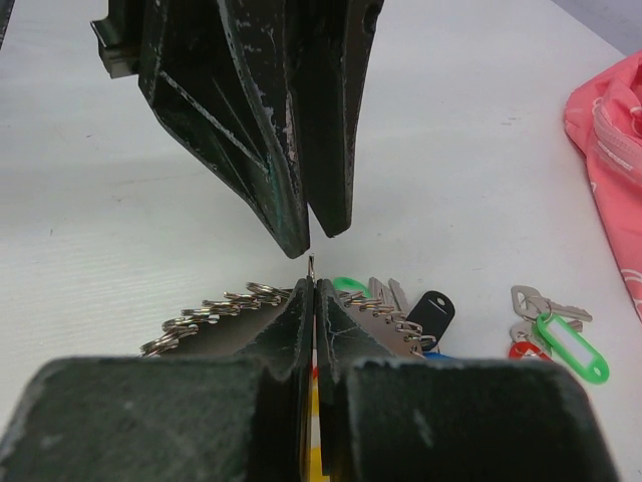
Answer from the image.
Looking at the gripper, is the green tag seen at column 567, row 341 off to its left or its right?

right

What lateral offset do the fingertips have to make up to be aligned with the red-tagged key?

right 12.1 cm

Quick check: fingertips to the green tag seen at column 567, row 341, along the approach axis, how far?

2.0 cm

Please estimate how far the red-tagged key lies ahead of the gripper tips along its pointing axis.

1.4 cm

